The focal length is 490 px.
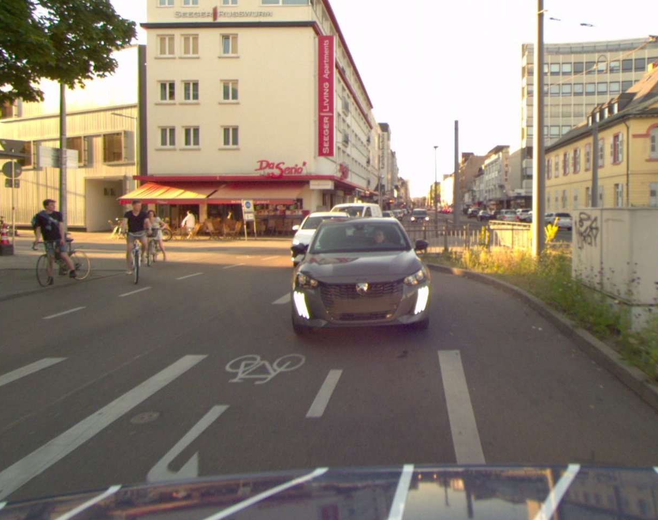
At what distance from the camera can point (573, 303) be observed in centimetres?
610

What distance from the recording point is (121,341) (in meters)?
7.21

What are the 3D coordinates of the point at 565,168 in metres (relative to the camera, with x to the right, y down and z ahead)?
(26.73, -10.26, 50.80)

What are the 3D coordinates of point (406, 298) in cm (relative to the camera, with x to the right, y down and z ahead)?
(96, 45, 577)

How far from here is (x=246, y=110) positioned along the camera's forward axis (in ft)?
100

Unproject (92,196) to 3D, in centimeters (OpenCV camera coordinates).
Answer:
(-1551, -444, 3606)

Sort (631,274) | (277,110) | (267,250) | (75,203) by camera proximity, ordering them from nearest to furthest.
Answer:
(631,274) → (267,250) → (277,110) → (75,203)

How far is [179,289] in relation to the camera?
37.8 ft

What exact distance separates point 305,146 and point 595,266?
25732 mm

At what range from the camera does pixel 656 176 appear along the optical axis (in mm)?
33286

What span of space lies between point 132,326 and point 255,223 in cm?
2107

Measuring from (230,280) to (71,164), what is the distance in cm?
519

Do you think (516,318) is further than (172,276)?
No

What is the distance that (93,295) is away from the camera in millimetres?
11155

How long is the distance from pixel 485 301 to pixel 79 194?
3405 cm

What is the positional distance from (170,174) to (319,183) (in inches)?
378

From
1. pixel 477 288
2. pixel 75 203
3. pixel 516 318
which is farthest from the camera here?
pixel 75 203

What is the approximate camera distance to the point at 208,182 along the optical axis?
3151 cm

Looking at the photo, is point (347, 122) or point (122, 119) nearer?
point (122, 119)

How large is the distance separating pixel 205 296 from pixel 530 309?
6.36 meters

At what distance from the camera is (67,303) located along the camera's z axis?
34.4 ft

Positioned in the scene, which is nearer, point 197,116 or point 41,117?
point 197,116

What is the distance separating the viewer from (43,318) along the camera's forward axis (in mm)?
9135
